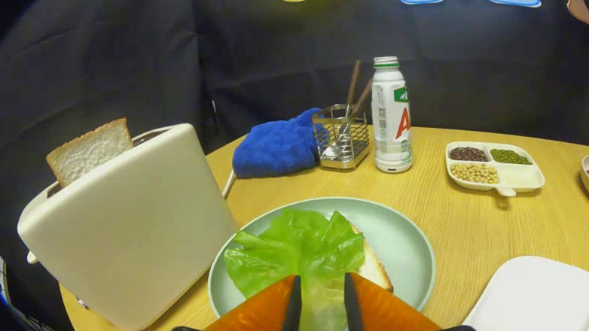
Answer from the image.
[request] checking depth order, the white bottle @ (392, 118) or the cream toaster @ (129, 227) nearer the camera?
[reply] The cream toaster is nearer the lens.
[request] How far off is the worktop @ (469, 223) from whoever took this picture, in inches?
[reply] Depth: 8.9 in.
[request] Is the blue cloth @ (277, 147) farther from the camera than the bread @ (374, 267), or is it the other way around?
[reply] That's the blue cloth.
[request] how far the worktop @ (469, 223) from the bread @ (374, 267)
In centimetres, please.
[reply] Somewhere around 14.4 cm.
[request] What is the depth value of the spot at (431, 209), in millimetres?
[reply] I'd say 270 mm.
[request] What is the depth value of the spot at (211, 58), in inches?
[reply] About 35.9 in from the camera.
